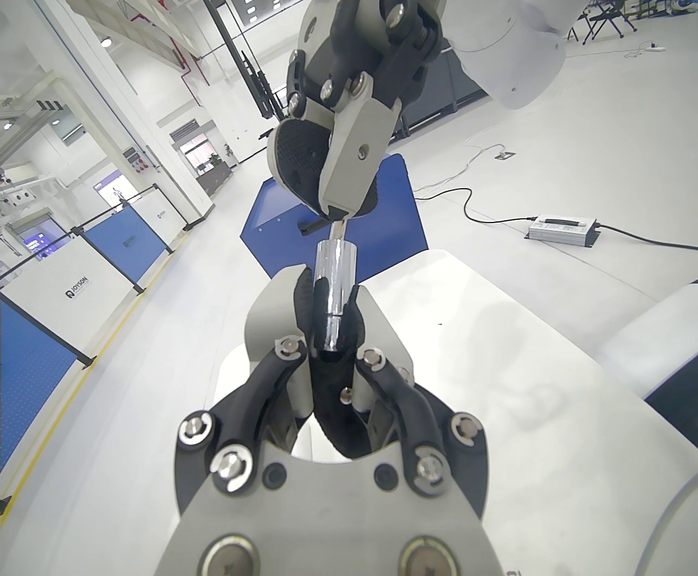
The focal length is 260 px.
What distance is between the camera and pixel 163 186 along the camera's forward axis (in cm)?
540.4

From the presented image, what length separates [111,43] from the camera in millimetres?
4805

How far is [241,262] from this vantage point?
9.457 feet

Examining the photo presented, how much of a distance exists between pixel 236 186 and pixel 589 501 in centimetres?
792.6

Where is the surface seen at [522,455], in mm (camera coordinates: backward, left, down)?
(-266, -202, 174)

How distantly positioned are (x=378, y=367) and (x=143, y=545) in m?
1.589

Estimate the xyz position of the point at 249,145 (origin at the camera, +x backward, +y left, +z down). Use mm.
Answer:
(-6433, 2120, -3700)

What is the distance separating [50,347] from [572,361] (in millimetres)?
3739

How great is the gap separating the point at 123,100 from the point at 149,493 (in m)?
6.328

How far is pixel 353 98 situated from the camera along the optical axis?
4.00 inches

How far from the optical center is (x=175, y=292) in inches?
122.05

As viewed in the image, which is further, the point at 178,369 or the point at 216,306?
the point at 216,306

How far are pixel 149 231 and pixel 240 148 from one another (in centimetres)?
330.5

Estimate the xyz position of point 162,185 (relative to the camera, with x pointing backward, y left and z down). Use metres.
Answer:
(-5.382, 3.643, -2.286)

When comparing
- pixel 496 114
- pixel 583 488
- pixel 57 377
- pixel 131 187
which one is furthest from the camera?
pixel 131 187

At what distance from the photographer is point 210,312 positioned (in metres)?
2.291

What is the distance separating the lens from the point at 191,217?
5897mm

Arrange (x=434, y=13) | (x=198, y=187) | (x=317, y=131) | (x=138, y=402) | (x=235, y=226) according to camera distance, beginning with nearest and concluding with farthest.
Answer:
(x=434, y=13)
(x=317, y=131)
(x=138, y=402)
(x=235, y=226)
(x=198, y=187)

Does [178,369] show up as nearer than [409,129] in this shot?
Yes

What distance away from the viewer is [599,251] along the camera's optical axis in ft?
3.563

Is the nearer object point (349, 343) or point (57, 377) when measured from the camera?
point (349, 343)

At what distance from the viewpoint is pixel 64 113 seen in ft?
14.812

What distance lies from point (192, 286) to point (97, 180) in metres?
4.638
